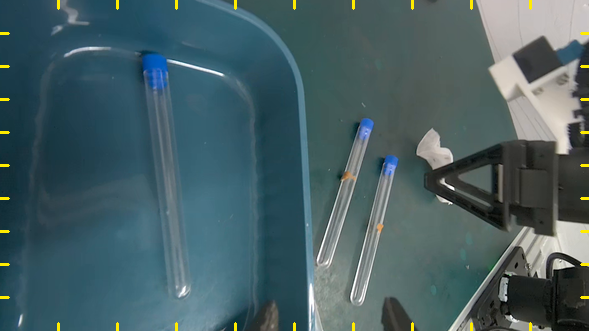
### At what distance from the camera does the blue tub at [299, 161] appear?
About 19.4 centimeters from the camera.

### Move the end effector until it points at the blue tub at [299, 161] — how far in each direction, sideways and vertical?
Jog 2.1 centimeters to the left and 0.0 centimeters up.

